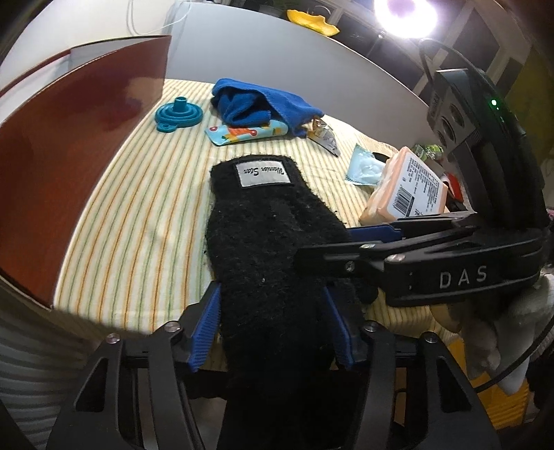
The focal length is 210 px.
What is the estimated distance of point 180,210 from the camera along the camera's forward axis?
0.489 feet

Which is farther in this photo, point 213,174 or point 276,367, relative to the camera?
point 213,174

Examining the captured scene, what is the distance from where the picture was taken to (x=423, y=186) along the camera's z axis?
0.606 feet

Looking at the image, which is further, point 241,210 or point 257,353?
point 241,210

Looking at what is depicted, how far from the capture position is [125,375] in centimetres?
4.8

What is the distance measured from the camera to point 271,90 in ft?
0.792

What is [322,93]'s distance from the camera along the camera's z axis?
641 millimetres

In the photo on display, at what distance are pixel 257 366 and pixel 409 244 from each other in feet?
0.315

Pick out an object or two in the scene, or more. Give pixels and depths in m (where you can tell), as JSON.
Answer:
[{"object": "striped cloth", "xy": [139, 207], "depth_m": 0.136}, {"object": "teal funnel", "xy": [178, 114], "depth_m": 0.207}, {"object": "crumpled blue cloth", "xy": [262, 104], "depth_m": 0.231}, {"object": "black fuzzy glove", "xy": [266, 242], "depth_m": 0.129}, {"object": "printed tube", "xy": [245, 133], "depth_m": 0.223}, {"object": "dark red box", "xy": [69, 145]}]

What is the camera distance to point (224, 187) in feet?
0.490

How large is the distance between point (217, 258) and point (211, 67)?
2.339 ft

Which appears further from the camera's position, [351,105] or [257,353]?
[351,105]

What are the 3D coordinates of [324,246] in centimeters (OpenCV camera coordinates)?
(2.7, 1.0, 11.1)

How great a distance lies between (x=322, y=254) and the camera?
0.111m

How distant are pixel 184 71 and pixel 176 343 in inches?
30.91

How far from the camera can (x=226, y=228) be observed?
12.9 centimetres

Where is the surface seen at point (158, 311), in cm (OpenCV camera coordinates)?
(-6.7, 4.8, 10.4)

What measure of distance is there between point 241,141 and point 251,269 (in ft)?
0.546
